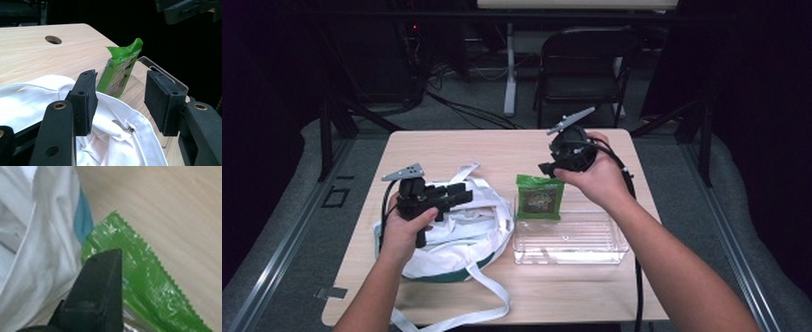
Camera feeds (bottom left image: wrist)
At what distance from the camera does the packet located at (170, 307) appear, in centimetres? 17.5
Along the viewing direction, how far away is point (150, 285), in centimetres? 18.0
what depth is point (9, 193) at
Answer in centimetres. 31.1
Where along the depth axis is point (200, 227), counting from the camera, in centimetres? 35.4
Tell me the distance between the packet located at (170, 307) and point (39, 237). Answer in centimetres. 10.7
